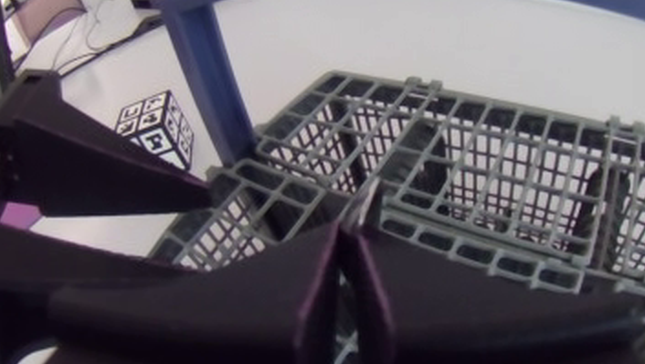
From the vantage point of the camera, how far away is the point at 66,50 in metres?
0.846

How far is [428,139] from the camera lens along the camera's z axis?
165mm

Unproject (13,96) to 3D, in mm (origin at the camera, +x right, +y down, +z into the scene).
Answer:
(-131, -30, 137)

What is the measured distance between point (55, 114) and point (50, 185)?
3.0cm

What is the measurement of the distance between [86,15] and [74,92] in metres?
0.602

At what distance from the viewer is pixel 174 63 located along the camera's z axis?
22.83 inches

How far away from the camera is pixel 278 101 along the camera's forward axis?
432 millimetres

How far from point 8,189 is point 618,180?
0.775ft

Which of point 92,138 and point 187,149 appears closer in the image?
point 92,138

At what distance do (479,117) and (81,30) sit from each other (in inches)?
44.19

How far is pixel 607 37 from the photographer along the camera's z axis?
363 mm

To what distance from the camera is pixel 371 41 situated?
47.2 cm

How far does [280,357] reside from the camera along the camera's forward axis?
4.2 cm

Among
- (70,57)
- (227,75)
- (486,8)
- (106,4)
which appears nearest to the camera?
(227,75)

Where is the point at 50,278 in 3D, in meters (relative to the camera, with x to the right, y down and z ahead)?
(-0.070, 0.027, 0.089)

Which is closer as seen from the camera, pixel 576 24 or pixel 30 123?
pixel 30 123

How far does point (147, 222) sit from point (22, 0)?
94.2 cm

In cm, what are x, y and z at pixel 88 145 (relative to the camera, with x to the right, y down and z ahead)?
(-8.1, -1.0, 12.7)

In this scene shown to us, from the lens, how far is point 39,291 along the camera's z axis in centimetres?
8.5

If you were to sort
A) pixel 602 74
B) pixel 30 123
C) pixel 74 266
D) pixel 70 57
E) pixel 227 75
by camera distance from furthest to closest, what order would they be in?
1. pixel 70 57
2. pixel 602 74
3. pixel 227 75
4. pixel 30 123
5. pixel 74 266

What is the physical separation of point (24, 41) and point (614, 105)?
2.133 m

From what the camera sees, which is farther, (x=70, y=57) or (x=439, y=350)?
(x=70, y=57)

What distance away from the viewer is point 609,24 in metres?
0.378
